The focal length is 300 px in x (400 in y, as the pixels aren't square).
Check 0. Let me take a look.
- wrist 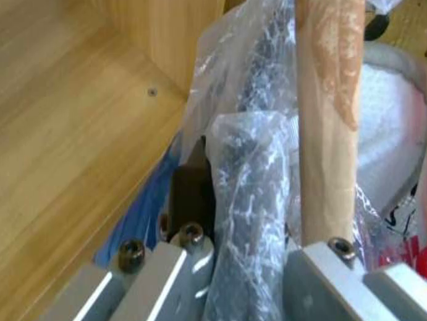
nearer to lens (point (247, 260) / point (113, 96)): point (247, 260)
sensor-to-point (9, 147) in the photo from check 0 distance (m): 0.370
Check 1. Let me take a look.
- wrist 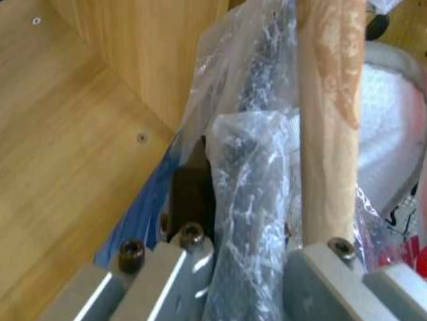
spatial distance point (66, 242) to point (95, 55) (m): 0.224
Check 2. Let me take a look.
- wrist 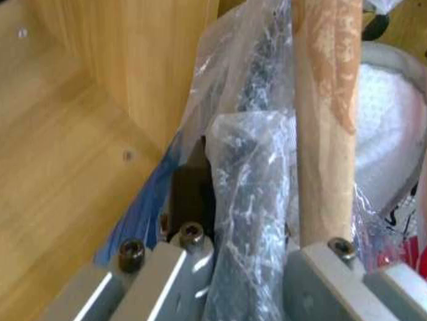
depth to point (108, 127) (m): 0.397
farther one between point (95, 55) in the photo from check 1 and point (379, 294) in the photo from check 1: point (95, 55) in the photo from check 1
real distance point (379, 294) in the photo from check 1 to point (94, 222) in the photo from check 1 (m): 0.316
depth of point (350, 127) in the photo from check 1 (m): 0.095
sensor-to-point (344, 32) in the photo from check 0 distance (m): 0.086
